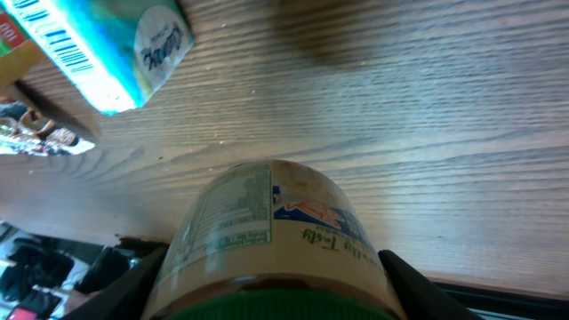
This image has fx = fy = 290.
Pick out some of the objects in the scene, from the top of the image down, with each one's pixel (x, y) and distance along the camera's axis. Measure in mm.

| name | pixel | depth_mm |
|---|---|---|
| blue carton | [117, 53] | 99 |
| brown snack package | [24, 129] | 203 |

